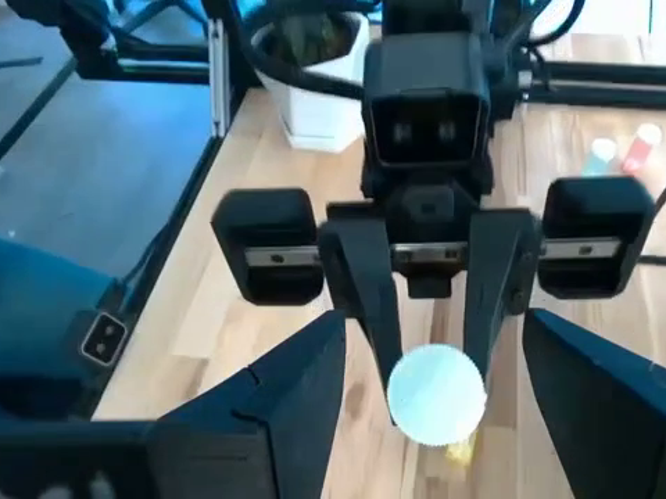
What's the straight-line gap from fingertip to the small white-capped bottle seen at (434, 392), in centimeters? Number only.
2.1

